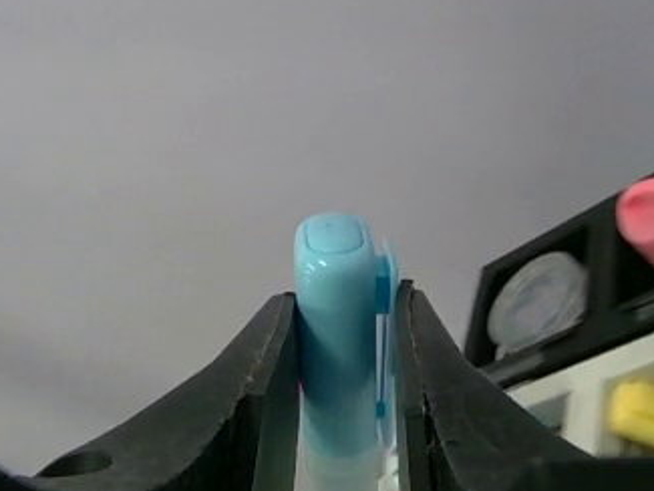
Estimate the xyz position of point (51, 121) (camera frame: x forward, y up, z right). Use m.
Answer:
(0.574, 0.088, -0.195)

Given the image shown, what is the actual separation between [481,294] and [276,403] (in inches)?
14.88

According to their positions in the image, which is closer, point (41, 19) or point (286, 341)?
point (286, 341)

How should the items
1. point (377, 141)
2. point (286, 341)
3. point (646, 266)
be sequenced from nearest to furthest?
point (286, 341)
point (646, 266)
point (377, 141)

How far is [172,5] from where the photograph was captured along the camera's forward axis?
52.7 cm

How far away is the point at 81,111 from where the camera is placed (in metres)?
0.569

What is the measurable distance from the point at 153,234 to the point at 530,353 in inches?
12.95

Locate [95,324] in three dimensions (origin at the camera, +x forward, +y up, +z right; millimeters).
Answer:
(660, -64, -186)

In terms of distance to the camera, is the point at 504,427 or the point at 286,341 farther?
the point at 286,341

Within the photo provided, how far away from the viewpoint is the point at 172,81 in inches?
21.79

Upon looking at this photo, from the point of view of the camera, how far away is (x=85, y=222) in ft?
2.013

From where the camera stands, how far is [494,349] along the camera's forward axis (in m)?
0.428

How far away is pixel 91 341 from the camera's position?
2.192 feet

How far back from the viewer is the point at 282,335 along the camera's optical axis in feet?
0.401

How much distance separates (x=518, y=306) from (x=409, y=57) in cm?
19.9

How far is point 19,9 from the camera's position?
1.753ft

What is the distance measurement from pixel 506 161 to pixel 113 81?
281mm

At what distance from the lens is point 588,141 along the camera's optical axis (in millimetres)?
549

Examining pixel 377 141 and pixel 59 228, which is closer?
pixel 377 141

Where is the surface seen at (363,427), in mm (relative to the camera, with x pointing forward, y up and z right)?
(85, -19, 4)

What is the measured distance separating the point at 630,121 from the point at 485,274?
0.169 meters

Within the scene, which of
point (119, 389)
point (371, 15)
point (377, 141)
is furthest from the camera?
point (119, 389)

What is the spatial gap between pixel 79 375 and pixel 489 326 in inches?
15.65
